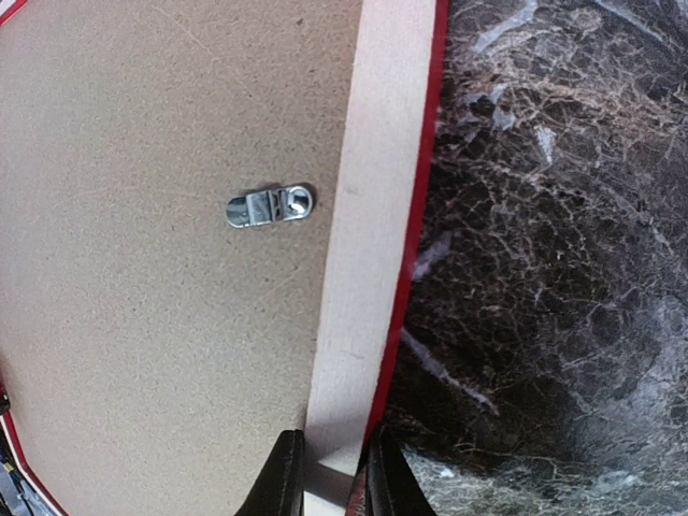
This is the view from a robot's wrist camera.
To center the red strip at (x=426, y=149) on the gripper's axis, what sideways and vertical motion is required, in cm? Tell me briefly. Move 1.9 centimeters right and 7.6 centimeters up.
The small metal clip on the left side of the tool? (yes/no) yes
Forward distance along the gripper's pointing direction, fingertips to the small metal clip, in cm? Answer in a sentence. The approach depth from the fingertips to the small metal clip is about 2.3 centimeters.
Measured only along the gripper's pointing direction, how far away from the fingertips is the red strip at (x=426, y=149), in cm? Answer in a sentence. The remaining forward travel before the fingers are even with the red strip at (x=426, y=149) is 1.4 centimeters.
